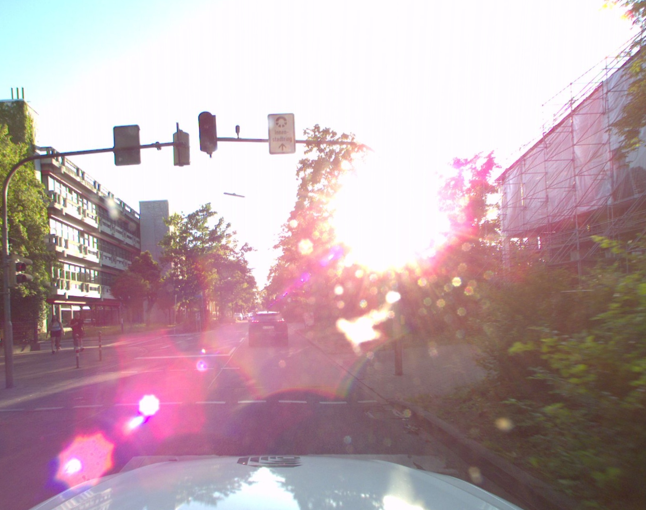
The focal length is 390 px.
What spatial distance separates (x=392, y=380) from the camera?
319 inches

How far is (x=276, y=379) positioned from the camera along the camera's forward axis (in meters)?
8.33

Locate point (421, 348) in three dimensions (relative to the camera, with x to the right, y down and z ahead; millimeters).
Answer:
(3207, 3132, 13294)

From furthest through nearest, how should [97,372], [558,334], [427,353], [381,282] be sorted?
[381,282] > [427,353] > [97,372] > [558,334]

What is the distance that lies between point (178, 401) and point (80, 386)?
136 inches

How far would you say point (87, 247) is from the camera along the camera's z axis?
40.8m

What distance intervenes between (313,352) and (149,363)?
18.8ft

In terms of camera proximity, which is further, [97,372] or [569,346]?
[97,372]

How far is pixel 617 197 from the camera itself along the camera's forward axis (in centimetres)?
2599

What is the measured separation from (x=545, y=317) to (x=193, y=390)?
5852mm

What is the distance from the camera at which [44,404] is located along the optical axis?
6115mm

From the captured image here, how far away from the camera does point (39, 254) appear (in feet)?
53.3

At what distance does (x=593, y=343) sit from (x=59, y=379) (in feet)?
34.7

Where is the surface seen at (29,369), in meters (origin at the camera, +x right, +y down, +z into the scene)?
(-8.90, 3.35, 10.15)

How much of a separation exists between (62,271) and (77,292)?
960 inches

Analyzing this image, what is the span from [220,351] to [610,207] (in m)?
27.8

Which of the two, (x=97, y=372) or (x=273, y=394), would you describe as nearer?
(x=273, y=394)

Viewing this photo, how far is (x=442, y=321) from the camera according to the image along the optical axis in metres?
16.1

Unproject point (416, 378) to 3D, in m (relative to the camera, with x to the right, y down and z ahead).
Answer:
(1.89, 2.55, 8.13)

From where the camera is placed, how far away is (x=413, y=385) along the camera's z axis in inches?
293

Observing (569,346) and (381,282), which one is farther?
(381,282)

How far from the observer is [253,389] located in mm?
7255

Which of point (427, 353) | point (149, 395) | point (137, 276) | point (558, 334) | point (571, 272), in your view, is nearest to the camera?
point (558, 334)
